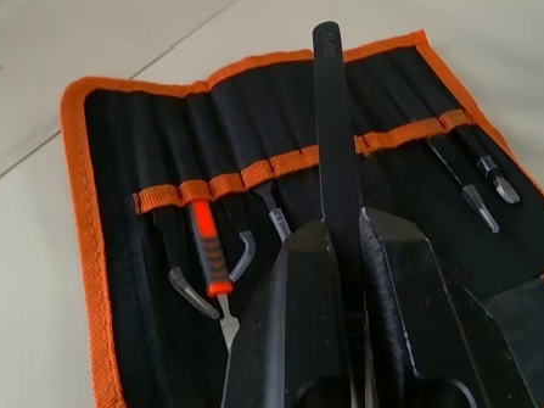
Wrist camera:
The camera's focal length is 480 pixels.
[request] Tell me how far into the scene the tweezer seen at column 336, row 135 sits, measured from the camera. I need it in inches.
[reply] 4.6
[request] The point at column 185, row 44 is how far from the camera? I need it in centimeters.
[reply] 28.2
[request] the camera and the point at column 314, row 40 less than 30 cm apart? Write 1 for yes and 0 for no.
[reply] 1
